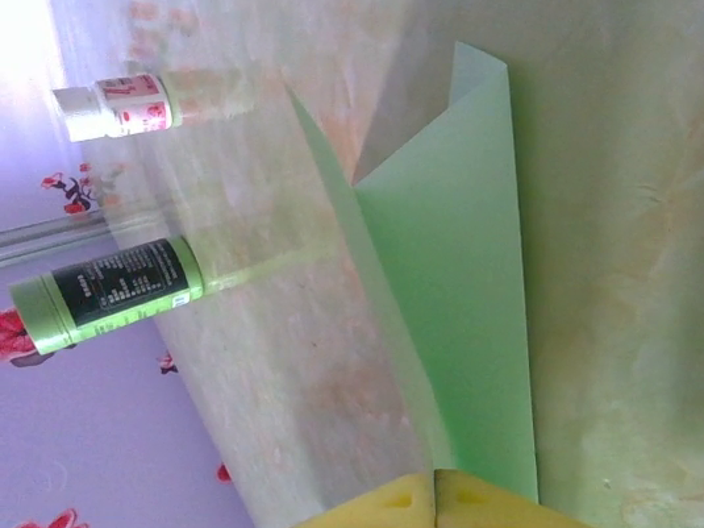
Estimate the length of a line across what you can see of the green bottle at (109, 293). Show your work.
True size ≈ 4.8 cm
Endpoints: (97, 258), (122, 326)
Apparent size = √((122 - 97)² + (326 - 258)²) = 72 px
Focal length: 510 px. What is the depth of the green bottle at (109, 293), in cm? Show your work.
Depth = focal length · true size / apparent size = 510 · 4.8 / 72 = 34.0 cm
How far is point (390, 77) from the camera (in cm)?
13.2
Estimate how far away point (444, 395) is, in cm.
15.3
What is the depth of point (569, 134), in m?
0.10
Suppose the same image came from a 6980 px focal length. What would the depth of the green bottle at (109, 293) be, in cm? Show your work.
Depth = focal length · true size / apparent size = 6980 · 4.8 / 72 = 465.3 cm
